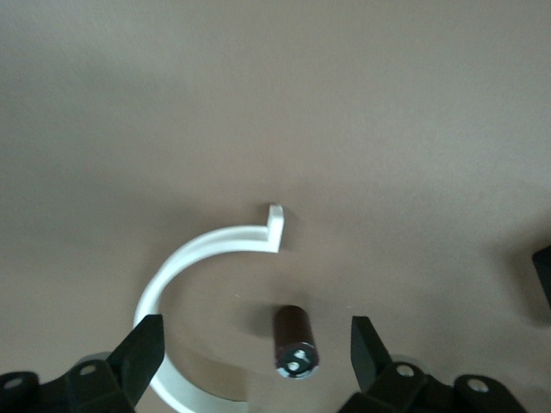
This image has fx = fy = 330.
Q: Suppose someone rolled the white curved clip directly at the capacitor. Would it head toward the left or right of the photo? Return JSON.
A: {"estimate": "right"}
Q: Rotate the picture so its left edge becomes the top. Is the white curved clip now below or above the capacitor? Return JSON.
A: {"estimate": "above"}
